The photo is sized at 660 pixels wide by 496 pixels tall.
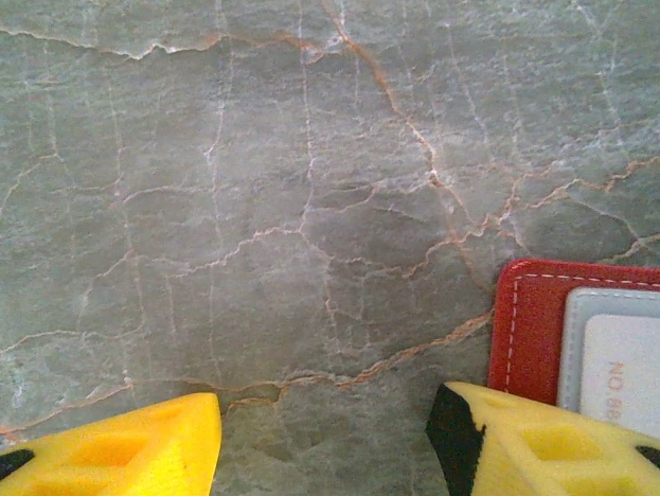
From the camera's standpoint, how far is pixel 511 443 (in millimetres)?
64

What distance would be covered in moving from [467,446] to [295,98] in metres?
0.08

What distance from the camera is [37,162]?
0.10 metres

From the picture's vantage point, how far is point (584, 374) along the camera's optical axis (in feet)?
0.28

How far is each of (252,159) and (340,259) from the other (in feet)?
0.10

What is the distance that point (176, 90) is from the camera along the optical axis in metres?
0.10

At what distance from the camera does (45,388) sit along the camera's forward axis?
10.1 centimetres

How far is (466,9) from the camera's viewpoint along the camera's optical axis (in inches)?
3.48

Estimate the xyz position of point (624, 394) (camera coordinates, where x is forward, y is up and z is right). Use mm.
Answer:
(85, -30, 60)

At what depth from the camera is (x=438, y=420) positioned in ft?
0.30

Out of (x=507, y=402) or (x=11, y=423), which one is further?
(x=11, y=423)

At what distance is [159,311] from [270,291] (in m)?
0.03

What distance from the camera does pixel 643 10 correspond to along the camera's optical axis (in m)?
0.09

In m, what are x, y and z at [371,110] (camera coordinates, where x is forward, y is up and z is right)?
(0.091, 0.030, 0.009)

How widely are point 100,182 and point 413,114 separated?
74 mm

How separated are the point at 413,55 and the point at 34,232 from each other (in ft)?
0.32

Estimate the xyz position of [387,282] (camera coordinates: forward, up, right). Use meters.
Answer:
(0.093, -0.008, 0.013)

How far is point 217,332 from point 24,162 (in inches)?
2.46

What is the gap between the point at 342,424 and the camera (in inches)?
3.74
